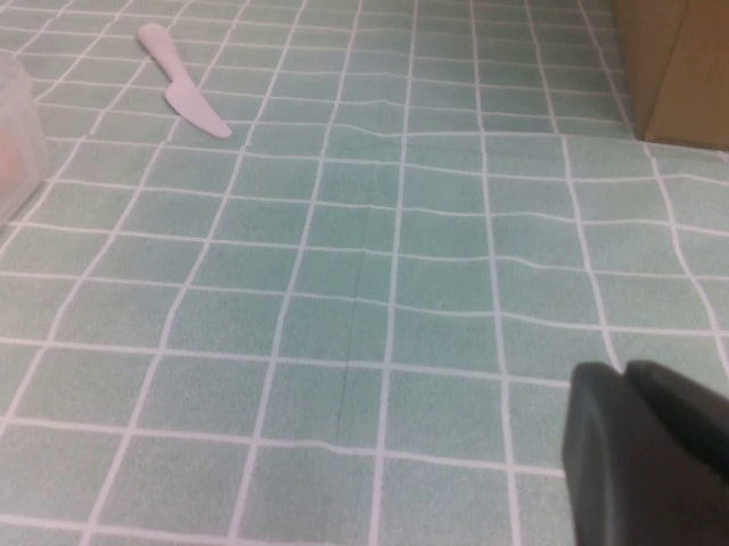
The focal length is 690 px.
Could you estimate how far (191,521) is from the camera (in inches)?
9.33

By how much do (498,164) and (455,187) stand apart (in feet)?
0.122

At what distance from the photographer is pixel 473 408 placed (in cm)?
27.3

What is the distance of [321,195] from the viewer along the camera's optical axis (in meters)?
0.384

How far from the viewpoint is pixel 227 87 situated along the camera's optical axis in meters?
0.478

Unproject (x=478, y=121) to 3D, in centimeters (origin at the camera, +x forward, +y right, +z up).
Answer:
(44.9, 8.0, 10.4)

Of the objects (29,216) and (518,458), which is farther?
(29,216)

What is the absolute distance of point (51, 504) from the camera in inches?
9.50

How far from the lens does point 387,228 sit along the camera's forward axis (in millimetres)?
361

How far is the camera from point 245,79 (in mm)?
487

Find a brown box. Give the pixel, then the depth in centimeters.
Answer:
[672, 68], 39.5 centimeters

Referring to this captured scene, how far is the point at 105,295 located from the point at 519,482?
0.200 m

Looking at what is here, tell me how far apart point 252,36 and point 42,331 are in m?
0.326

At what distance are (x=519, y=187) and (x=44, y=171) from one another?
0.264 m

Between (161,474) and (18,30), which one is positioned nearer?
(161,474)

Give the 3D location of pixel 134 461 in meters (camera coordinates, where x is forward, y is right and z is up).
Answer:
(0.254, -0.081, -0.066)

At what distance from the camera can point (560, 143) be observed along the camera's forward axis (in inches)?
16.83

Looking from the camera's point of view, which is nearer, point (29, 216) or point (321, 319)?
point (321, 319)
